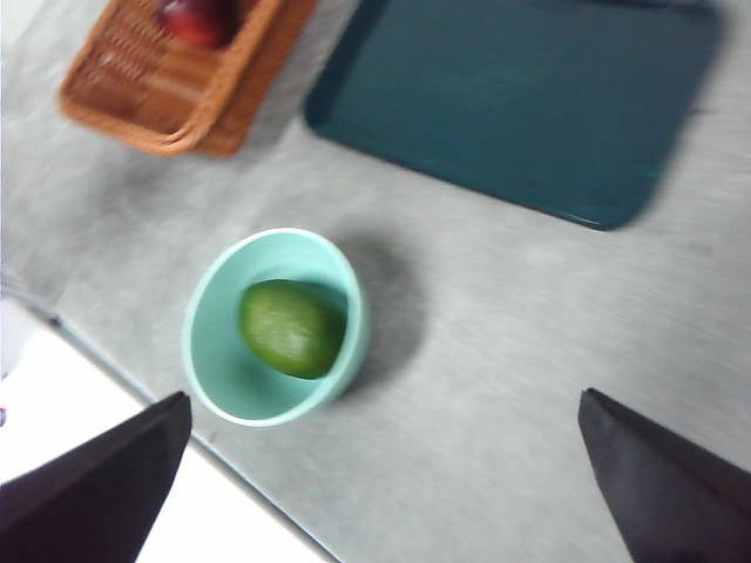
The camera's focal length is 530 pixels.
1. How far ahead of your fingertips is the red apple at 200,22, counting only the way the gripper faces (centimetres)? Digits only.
37.6
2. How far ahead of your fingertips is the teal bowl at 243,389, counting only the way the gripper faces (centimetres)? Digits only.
17.9
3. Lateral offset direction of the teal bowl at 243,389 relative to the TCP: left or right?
left
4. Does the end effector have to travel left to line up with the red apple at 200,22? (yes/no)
Yes.
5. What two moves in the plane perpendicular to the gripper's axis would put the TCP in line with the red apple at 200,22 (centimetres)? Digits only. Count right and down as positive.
[-15.1, -11.1]
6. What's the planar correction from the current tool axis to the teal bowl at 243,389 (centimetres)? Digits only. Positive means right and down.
[-8.9, 11.1]
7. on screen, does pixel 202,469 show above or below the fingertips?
Below.
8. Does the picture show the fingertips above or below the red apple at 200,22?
Below.
